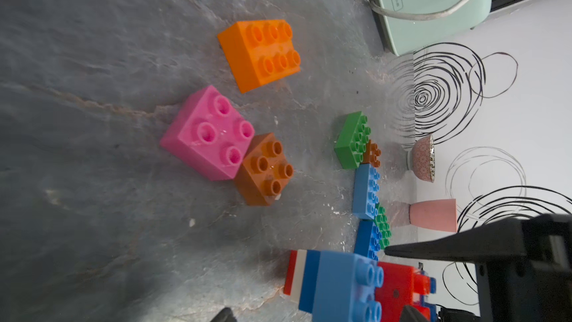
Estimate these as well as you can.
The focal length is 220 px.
Can you estimate how long the green brick @ (355, 132) is?
around 6.9 centimetres

Tell me the distance between the camera and the green brick @ (355, 132).
around 25.6 centimetres

What's the z-distance of the blue brick @ (346, 309) from the camera?
around 10.1 centimetres

